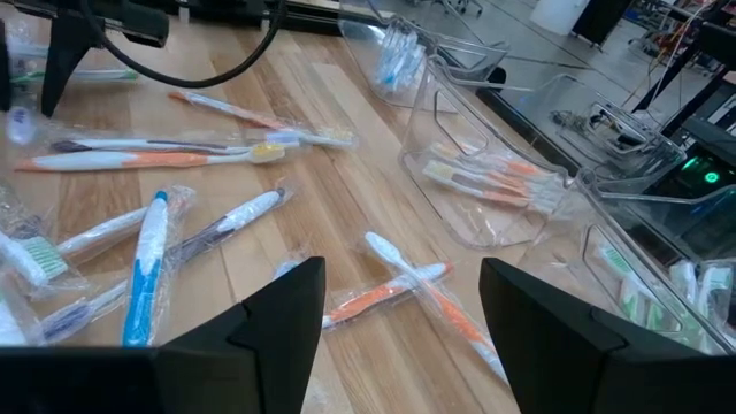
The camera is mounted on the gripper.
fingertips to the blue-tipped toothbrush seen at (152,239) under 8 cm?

No.

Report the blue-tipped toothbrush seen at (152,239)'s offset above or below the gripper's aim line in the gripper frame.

Down: 3.9 cm.

